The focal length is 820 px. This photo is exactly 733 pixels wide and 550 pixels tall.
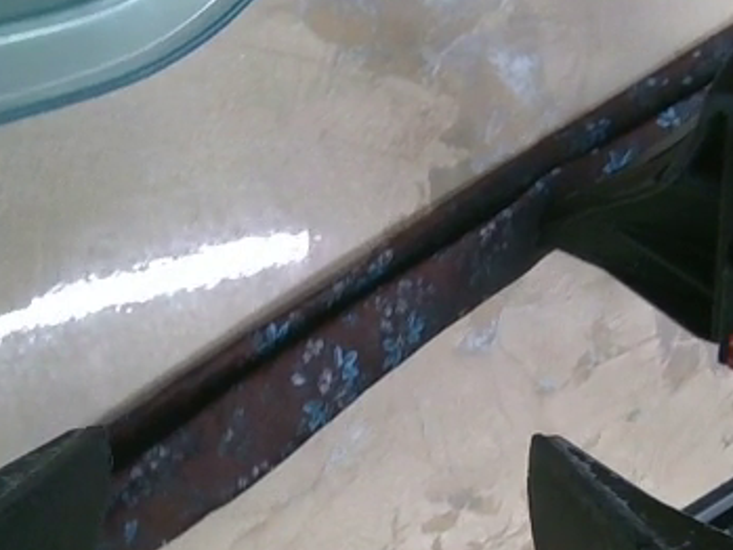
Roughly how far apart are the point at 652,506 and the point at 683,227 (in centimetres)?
17.8

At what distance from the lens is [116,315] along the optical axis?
236 mm

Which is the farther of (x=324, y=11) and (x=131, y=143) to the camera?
(x=324, y=11)

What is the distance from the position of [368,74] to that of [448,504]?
0.571ft

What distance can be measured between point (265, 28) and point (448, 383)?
0.149 meters

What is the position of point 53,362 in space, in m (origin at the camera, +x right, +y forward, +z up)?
(-0.088, 0.228, -0.025)

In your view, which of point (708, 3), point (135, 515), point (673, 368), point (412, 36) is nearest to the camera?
point (135, 515)

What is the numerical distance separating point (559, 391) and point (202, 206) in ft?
0.615

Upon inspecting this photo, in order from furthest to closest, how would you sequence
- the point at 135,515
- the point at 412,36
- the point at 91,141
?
the point at 412,36 > the point at 135,515 > the point at 91,141

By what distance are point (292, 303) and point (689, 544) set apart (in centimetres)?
18.9

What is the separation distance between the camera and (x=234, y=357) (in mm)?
258

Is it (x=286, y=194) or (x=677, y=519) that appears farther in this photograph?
(x=286, y=194)

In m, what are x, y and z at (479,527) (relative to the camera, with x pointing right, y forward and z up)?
(0.048, 0.345, -0.108)

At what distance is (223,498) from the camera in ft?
0.874

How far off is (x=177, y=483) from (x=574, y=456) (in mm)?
161

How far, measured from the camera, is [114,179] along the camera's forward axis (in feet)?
0.750

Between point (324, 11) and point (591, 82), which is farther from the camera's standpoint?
point (591, 82)

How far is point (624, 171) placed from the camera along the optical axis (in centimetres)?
28.7

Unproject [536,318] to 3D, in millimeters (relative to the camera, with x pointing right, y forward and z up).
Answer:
(70, 338, -18)

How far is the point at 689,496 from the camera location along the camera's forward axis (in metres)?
0.437

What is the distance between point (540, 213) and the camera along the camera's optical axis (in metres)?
0.320

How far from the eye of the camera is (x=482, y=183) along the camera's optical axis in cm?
30.6

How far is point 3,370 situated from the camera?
0.221 meters
